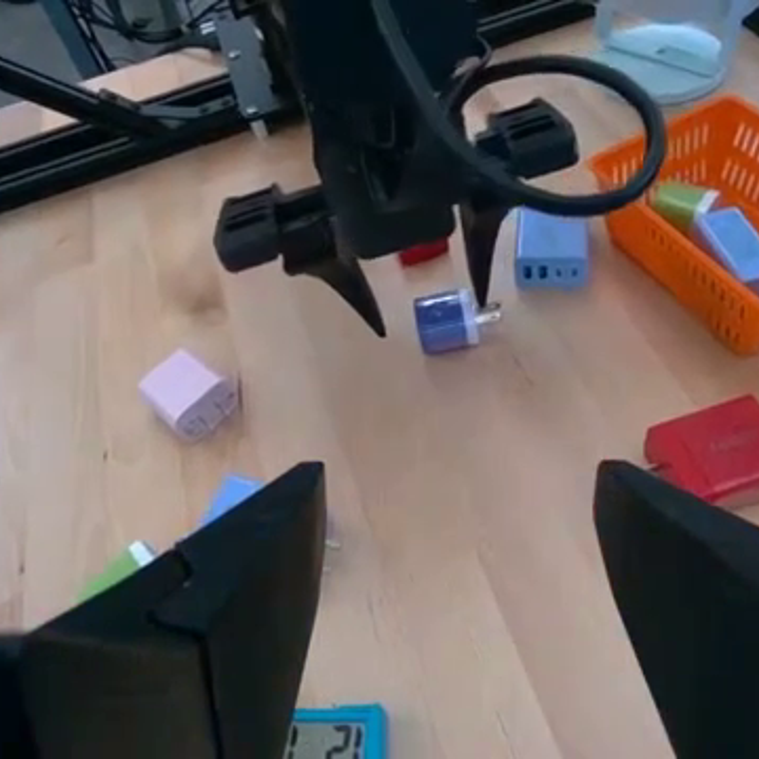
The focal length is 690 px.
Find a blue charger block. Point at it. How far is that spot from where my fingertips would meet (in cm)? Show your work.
Where the fingertips would meet: pixel (470, 492), depth ≈ 10.9 cm
Blue charger block: pixel (555, 235), depth ≈ 42.6 cm
Ahead = object depth - fingertip depth = 42.6 - 10.9 = 31.7 cm
Right of the fingertips ≈ 8.4 cm
Down from the fingertips ≈ -10.6 cm
Straight-line distance = sqrt(ahead^2 + right^2 + down^2) = sqrt(31.7^2 + 8.4^2 + (-10.6)^2) = 34.5 cm
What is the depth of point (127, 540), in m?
0.378
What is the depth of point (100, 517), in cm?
39.0
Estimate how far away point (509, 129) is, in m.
0.331
